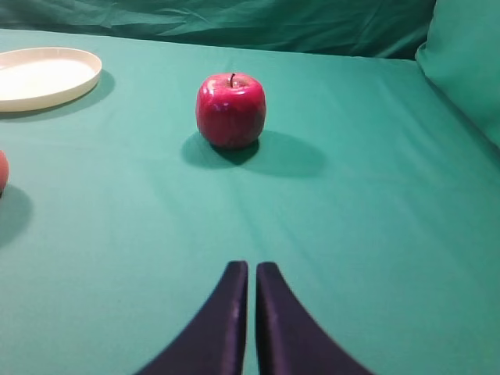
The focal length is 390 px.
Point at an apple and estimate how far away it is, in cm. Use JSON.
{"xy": [231, 109], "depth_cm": 37.6}
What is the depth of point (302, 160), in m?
0.409
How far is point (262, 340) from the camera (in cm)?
10.0
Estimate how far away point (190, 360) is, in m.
0.071
